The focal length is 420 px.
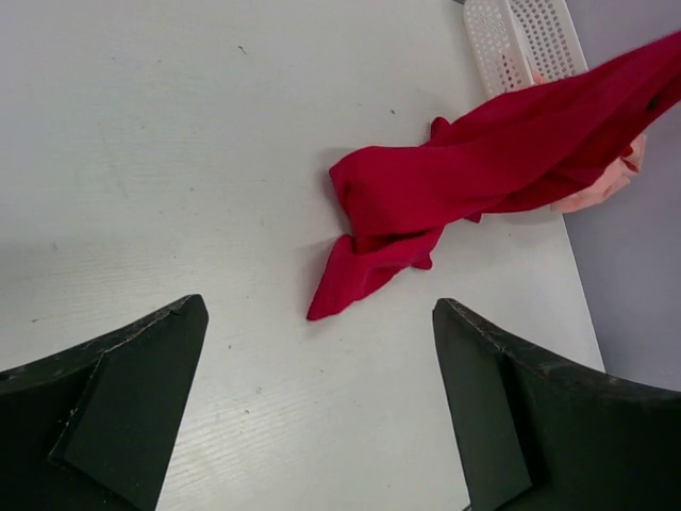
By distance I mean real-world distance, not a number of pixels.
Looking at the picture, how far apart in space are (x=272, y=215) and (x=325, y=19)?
0.27 m

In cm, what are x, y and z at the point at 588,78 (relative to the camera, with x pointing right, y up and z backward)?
(26.1, 18.4, -42.0)

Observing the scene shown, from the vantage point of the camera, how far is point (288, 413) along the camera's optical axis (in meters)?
0.37

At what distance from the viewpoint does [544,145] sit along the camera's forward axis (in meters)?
0.41

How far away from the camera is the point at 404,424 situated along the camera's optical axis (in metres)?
0.44

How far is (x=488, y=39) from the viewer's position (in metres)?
0.65

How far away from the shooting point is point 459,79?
0.64m

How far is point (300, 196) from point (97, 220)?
18.6cm

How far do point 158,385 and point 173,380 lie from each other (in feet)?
0.04

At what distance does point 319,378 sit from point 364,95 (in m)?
0.34

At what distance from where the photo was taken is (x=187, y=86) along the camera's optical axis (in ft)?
1.23

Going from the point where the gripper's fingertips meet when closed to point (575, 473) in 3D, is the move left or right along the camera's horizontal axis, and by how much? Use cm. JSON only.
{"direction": "right", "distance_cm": 4.3}

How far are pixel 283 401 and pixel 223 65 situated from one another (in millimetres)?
320

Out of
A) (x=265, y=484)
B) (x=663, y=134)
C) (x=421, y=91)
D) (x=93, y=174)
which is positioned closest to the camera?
(x=93, y=174)

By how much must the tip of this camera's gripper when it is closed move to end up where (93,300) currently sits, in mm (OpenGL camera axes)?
(-167, -13, -149)

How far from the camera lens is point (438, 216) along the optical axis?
425mm

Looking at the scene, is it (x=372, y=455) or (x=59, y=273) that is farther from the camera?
(x=372, y=455)

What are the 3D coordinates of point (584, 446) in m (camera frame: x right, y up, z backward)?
(0.037, -0.027, -0.060)

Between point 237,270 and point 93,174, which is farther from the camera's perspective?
point 237,270

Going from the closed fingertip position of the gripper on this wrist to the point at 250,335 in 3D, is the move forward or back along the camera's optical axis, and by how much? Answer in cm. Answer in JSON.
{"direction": "forward", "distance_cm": 21.2}

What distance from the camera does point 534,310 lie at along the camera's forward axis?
2.088 ft

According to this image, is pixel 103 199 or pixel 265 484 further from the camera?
pixel 265 484

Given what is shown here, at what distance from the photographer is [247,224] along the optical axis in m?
0.38

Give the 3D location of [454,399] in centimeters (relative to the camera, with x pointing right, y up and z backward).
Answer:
(3.7, -4.2, -12.4)

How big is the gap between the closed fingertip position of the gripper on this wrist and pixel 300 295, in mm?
252

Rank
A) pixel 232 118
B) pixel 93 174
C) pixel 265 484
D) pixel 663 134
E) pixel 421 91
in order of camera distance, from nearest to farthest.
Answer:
1. pixel 93 174
2. pixel 265 484
3. pixel 232 118
4. pixel 421 91
5. pixel 663 134

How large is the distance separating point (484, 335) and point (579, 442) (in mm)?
44
